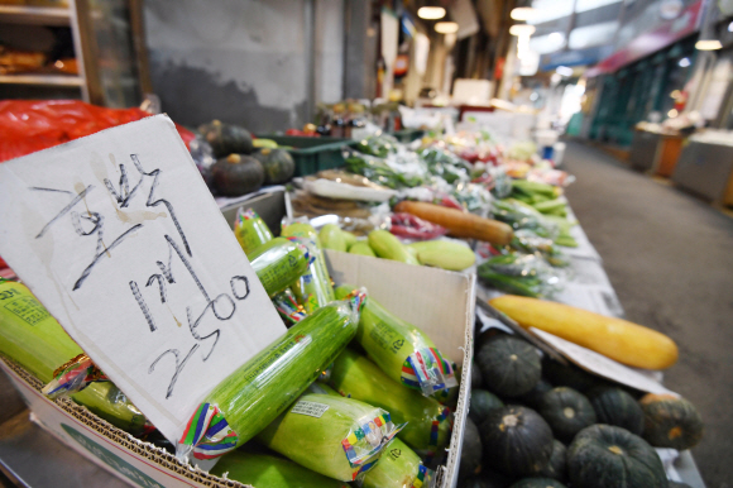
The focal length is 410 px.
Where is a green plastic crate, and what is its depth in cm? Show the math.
Location: (312, 152)
Edge pixels: (258, 137), (343, 156)
Apparent size = √((343 - 258)² + (156 - 137)²) = 87 px
Physical size ≈ 28.7 cm
Depth = focal length × physical size / apparent size = 410 × 28.7 / 87 = 135.3 cm
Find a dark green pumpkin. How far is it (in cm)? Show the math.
Location: (516, 441)
Edge pixels: (487, 419), (546, 464)
Apparent size = √((546 - 487)² + (464 - 419)²) = 74 px
Physical size ≈ 12.4 cm
Depth = focal length × physical size / apparent size = 410 × 12.4 / 74 = 68.7 cm
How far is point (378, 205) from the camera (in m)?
1.196
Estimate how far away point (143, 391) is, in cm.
42.6
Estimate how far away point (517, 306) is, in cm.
98.1
